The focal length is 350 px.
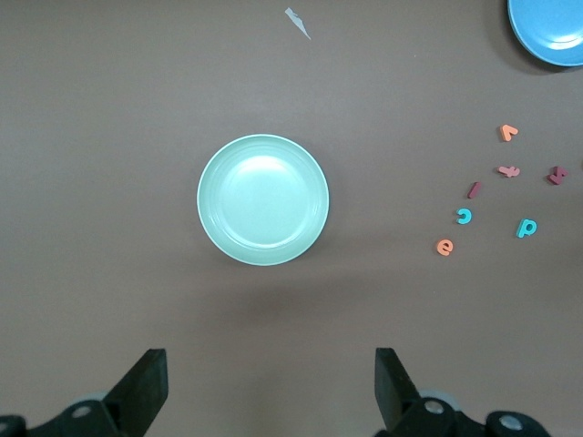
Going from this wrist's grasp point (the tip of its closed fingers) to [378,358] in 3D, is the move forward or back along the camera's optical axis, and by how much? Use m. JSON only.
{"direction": "back", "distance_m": 0.019}

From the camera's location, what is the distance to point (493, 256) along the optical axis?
57.8 cm

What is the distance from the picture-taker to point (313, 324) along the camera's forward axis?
0.587m

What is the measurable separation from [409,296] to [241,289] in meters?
0.277

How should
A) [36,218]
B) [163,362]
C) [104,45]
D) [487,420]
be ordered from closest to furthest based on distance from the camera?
[487,420] < [163,362] < [104,45] < [36,218]

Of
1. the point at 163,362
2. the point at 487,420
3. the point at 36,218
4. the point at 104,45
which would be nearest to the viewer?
the point at 487,420

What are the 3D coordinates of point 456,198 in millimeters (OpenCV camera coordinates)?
(260, -39, 562)

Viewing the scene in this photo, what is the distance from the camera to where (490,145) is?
55.1 centimetres

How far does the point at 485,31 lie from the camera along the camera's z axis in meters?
0.527

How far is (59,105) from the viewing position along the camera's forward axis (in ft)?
1.726

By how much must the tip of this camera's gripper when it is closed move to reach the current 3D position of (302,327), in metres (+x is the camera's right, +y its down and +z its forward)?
(0.025, 0.112, 0.423)

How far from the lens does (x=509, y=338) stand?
0.600m

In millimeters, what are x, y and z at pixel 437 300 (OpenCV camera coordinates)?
(239, 131, 586)

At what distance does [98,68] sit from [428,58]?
1.622 ft

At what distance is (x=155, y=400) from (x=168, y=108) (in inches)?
18.93

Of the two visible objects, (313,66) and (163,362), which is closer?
(163,362)

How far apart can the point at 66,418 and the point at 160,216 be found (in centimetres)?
48.0

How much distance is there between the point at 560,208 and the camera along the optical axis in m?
0.570

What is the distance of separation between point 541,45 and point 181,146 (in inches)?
22.19

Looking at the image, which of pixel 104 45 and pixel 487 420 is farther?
pixel 104 45

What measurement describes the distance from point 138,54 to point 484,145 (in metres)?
0.546

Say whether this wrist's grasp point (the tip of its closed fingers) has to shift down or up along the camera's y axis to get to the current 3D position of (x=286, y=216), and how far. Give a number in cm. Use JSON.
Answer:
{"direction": "up", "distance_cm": 7.2}

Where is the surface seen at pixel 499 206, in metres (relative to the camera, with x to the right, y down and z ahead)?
(0.332, -0.026, 0.566)

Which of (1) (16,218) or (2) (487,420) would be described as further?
(1) (16,218)

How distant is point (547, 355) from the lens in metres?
0.607

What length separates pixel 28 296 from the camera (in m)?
0.567

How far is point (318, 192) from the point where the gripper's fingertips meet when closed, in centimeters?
39.3
